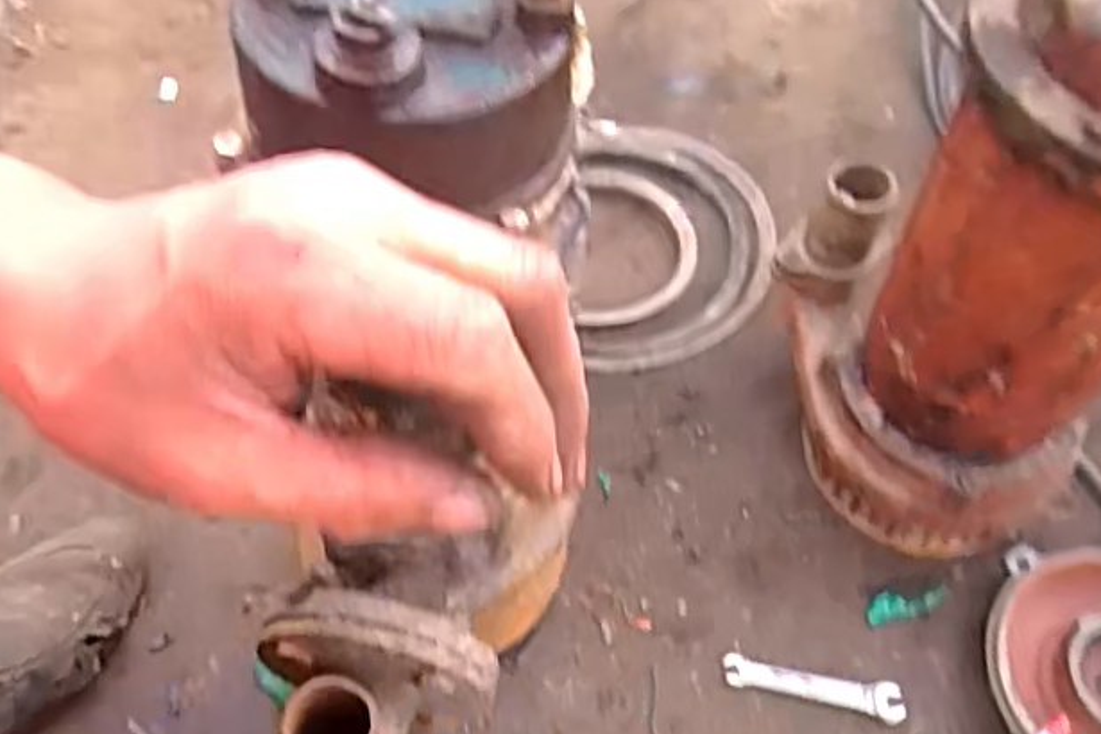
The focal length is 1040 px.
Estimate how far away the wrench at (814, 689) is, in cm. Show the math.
Edges: (721, 662), (906, 708)
True span parallel to the image plane ~ 12.9 cm
Span in the image = sqrt((906 - 721)**2 + (708 - 662)**2) = 191 px
Depth = focal length * true span / span in the image = 1040 * 12.9 / 191 = 70.2 cm
